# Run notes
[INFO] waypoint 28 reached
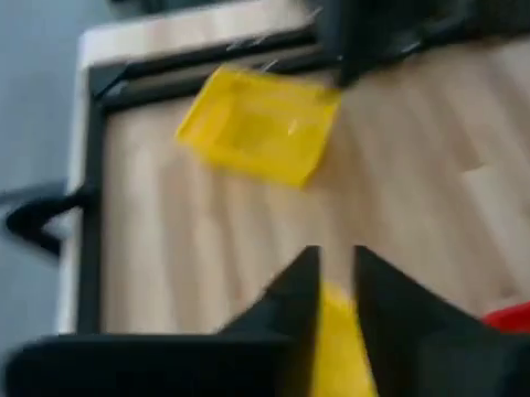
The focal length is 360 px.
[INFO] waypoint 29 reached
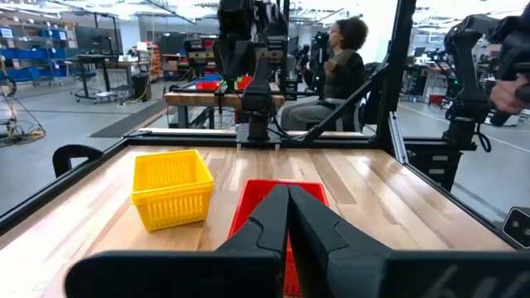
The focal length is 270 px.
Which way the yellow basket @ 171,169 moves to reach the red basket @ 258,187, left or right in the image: right.
